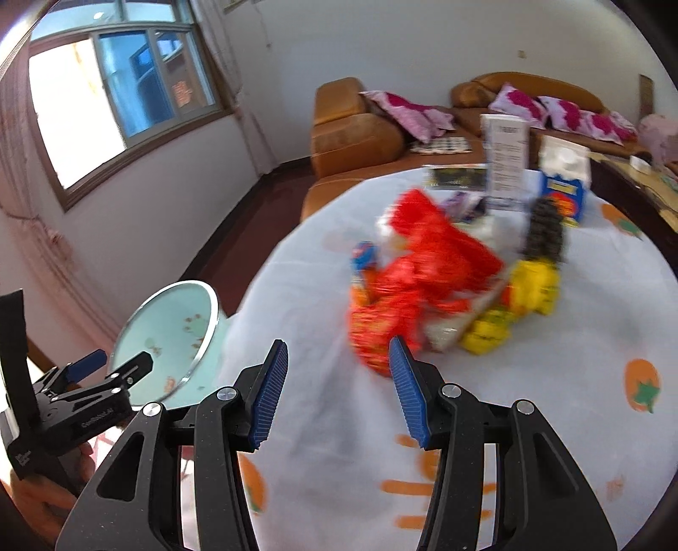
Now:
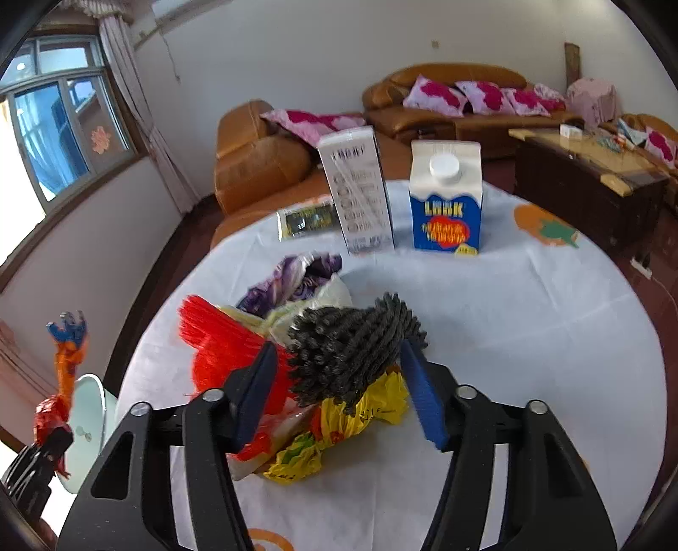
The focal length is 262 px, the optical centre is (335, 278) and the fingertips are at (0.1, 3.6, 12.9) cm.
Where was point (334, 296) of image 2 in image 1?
[498, 227]
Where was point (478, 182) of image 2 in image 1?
[586, 173]
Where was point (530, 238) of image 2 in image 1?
[612, 226]
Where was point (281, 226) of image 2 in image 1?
[430, 176]
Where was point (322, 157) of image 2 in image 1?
[491, 128]
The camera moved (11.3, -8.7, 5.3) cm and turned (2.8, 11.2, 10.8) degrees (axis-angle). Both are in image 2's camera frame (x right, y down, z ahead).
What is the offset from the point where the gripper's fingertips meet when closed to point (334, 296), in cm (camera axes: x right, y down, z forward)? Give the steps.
In image 1: (498, 227)
Lens distortion: too large to triangulate
Estimated depth ≈ 20.7 cm
Right of the camera = (x - centre x) · depth / focal length = (334 - 335) · 20.7 / 262 = -0.1 cm
Down from the camera = (y - centre y) · depth / focal length = (296 - 278) · 20.7 / 262 = 1.4 cm
Offset = (right, down, depth) - fingertips = (-0.1, 1.4, 20.7) - (0.1, 3.6, 12.9) = (-0.2, -2.2, 7.8) cm
Between the fingers? no
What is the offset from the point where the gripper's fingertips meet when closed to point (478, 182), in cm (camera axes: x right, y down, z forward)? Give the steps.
In image 1: (586, 173)
Lens distortion: too large to triangulate
Estimated depth ≈ 20.2 cm
Right of the camera ≈ 13.0 cm
Down from the camera ≈ -8.8 cm
Offset = (right, down, depth) - fingertips = (13.0, -8.8, 20.2) - (0.1, 3.6, 12.9) = (12.9, -12.4, 7.3) cm
Between the fingers? no
